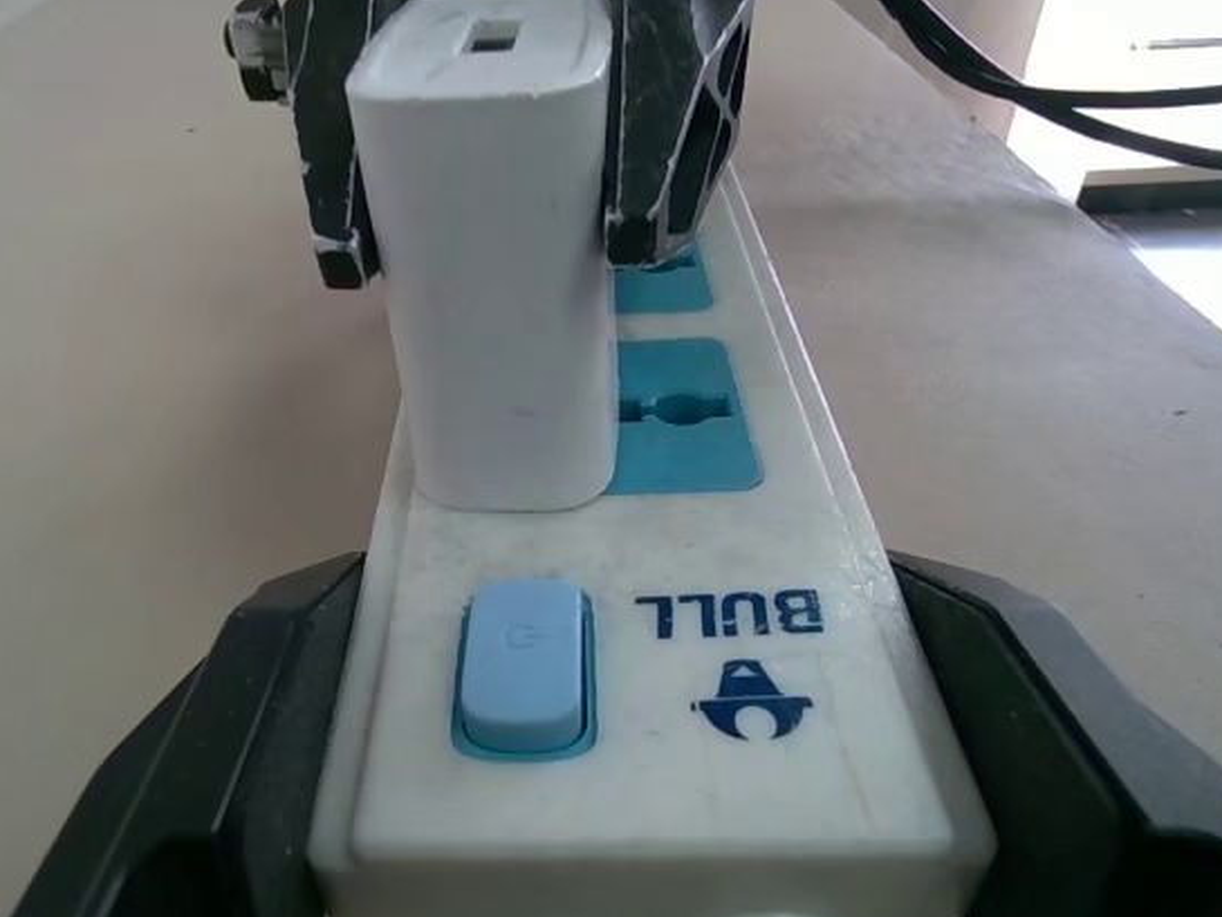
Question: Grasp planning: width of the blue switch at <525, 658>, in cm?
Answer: Roughly 1 cm.

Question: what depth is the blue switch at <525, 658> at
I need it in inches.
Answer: Depth: 3 in.

